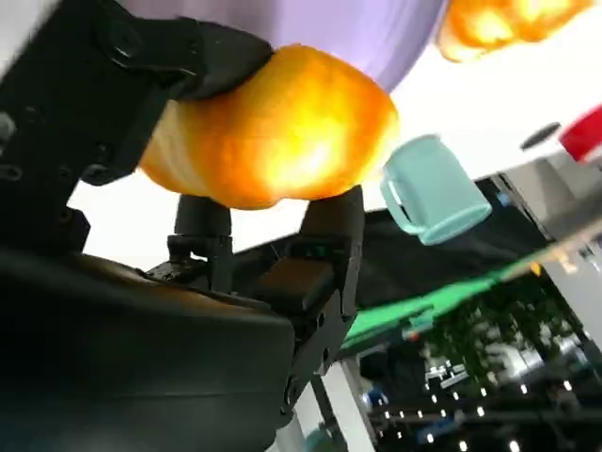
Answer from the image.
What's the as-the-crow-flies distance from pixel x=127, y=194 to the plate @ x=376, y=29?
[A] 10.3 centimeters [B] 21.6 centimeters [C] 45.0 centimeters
[B] 21.6 centimeters
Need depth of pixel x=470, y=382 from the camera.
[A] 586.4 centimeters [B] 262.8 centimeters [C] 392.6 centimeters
[C] 392.6 centimeters
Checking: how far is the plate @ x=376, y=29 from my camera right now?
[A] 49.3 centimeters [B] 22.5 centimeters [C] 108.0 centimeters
[B] 22.5 centimeters
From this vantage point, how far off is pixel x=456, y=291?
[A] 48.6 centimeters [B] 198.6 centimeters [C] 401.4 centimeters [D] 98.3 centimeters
[D] 98.3 centimeters
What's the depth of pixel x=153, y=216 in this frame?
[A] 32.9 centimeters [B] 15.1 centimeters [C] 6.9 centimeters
[A] 32.9 centimeters
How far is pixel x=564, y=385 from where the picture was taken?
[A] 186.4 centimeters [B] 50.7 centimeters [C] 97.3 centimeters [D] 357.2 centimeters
[D] 357.2 centimeters
